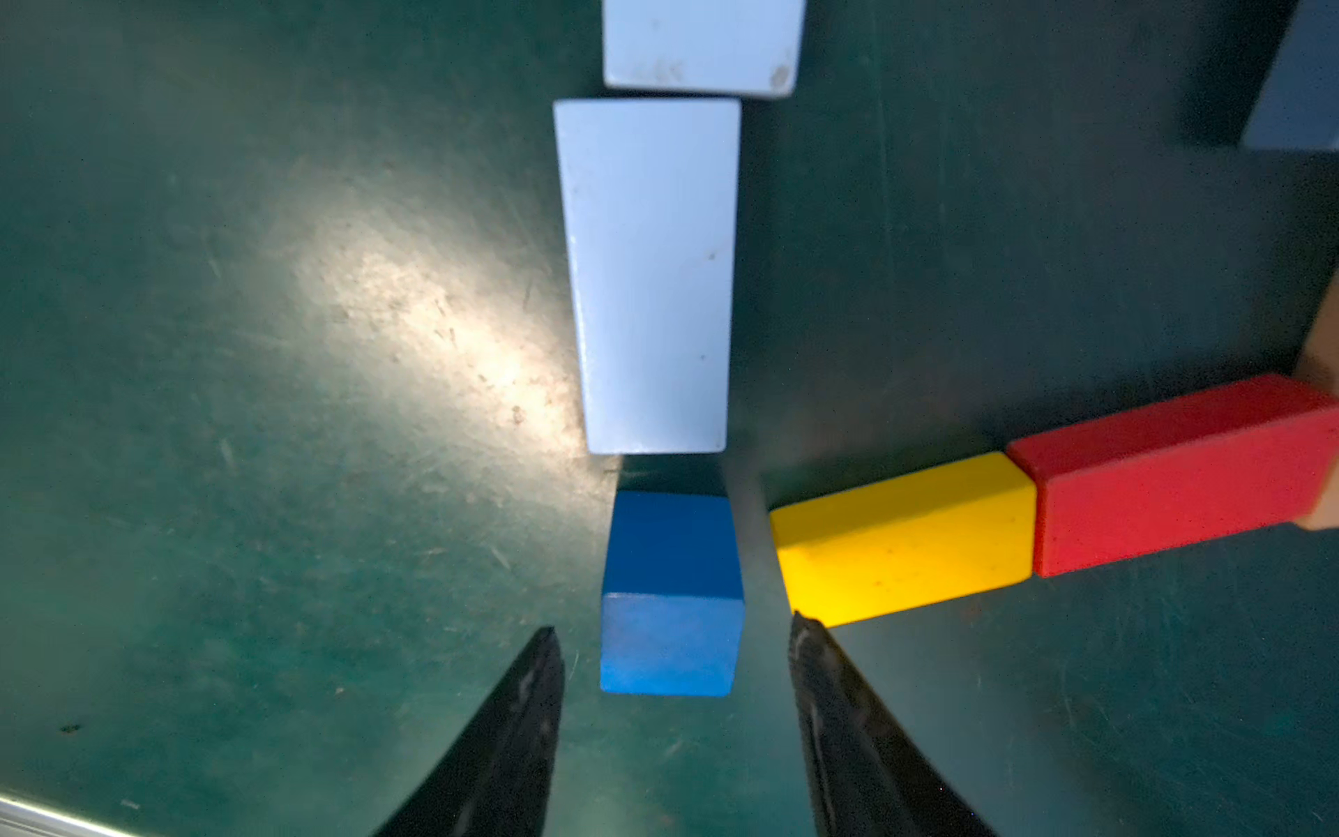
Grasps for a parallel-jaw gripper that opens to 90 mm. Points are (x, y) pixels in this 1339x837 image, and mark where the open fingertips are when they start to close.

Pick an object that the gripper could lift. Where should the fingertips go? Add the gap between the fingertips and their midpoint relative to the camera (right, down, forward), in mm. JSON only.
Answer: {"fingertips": [[563, 563], [770, 566]], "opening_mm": 52, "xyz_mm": [1, 36, 118]}

